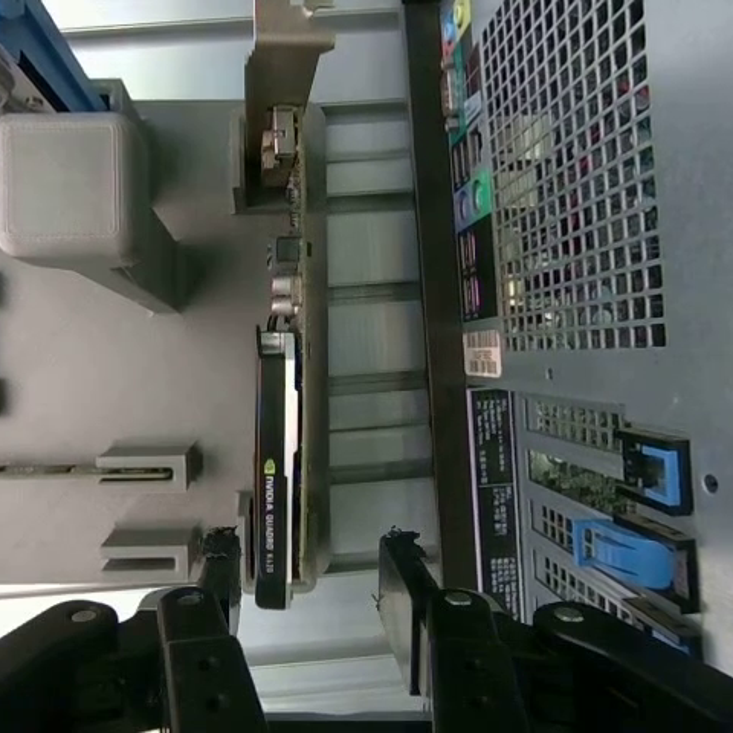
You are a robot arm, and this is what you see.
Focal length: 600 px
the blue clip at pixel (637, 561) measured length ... 23mm.
